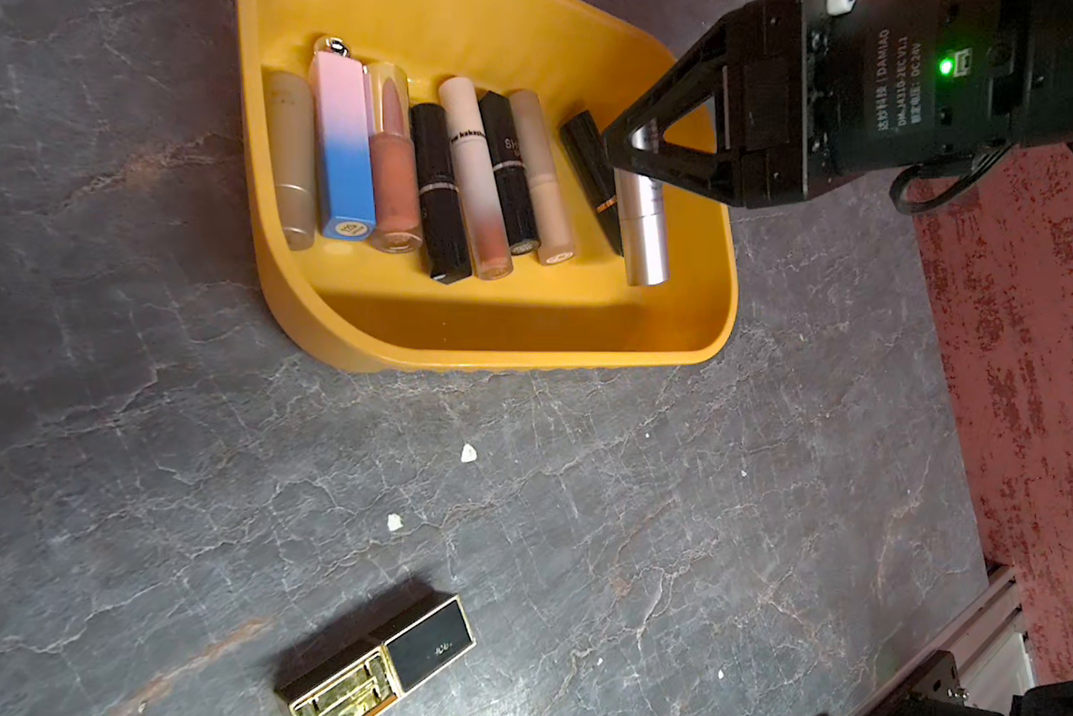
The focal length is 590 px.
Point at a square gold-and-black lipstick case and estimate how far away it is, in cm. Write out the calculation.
Location: (380, 670)
Opposite edges: (359, 639), (398, 699)
Apparent size = √((398 − 359)² + (699 − 639)²) = 72 px
Real size ≈ 2.7 cm
Depth = focal length × real size / apparent size = 590 × 2.7 / 72 = 22.1 cm
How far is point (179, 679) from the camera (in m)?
0.209
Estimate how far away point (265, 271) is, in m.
0.209
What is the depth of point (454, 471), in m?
0.283
